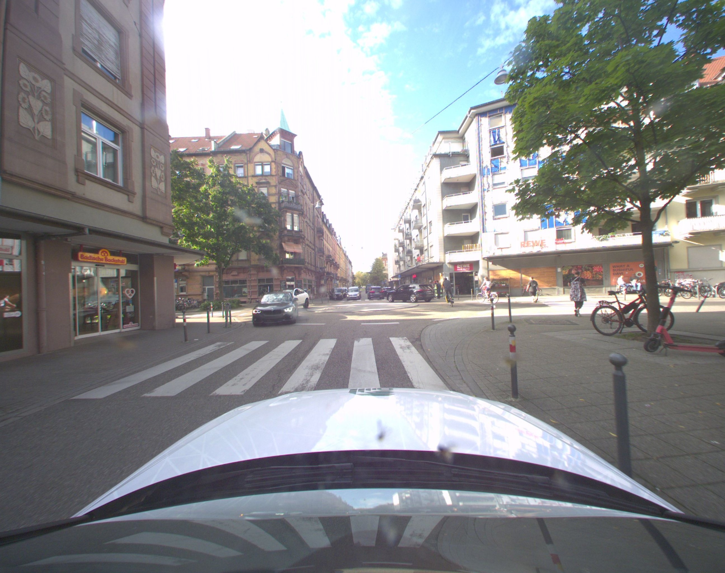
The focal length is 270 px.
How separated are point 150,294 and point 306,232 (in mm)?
30755

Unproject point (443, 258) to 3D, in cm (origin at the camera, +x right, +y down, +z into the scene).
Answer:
(780, -272, 2796)

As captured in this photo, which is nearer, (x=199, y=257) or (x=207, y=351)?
(x=207, y=351)

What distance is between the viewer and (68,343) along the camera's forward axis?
24.0 feet

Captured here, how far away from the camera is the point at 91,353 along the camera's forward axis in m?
6.67

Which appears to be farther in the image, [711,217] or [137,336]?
[711,217]

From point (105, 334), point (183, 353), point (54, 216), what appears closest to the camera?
point (183, 353)

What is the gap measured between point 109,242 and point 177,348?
403 cm

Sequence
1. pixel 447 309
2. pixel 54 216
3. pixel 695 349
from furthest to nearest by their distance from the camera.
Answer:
pixel 447 309 > pixel 54 216 > pixel 695 349

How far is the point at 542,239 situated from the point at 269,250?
2489 centimetres

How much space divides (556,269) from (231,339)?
2521cm

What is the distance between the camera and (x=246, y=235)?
1123 inches

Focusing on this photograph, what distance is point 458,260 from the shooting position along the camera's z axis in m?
26.6

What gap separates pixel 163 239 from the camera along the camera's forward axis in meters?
11.1

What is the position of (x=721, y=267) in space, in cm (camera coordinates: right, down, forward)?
(2497, -124, 1914)

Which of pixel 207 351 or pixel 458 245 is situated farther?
pixel 458 245

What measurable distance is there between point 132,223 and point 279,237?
23.8 metres

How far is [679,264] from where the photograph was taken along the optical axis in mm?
20054

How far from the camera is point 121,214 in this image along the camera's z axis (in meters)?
9.20

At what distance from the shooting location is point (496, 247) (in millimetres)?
24755

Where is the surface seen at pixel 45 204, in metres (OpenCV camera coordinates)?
(-8.36, -2.06, 7.05)

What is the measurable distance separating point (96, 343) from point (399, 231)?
47.9 meters

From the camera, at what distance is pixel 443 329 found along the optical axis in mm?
8988
